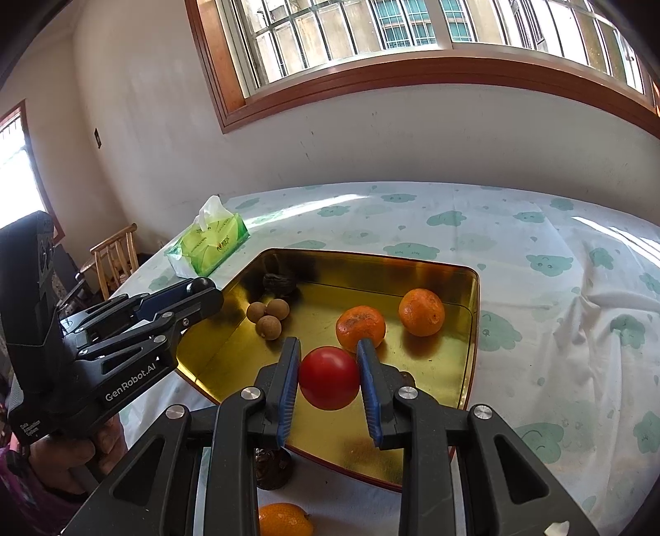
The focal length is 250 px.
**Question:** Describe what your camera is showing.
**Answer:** A gripper holds a red round fruit over a gold tray with oranges and small brown round items in it, on a table with a cloud-patterned cloth, while a second hand-held gripper is at the left and barred windows are behind.

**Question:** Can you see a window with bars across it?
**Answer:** Yes, above the table.

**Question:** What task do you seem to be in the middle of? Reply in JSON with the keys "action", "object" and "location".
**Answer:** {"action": "picking up or placing", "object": "red round fruit", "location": "gold tray"}

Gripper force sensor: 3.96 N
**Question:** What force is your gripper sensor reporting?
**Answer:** The gripper force sensor reads 3.96 N.

**Question:** What's the range from the camera to pixel (437, 233)? Give it in cm. Round it.
**Answer:** 33 cm

